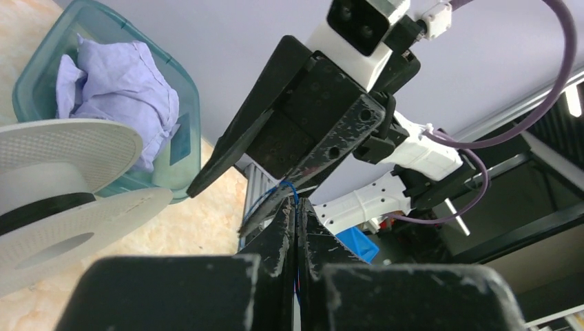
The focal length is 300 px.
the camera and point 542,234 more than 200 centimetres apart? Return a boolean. True
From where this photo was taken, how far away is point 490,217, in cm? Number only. 409.6
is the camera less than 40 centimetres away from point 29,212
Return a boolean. True
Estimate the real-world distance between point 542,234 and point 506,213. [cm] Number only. 49.2
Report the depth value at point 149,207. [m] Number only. 0.278
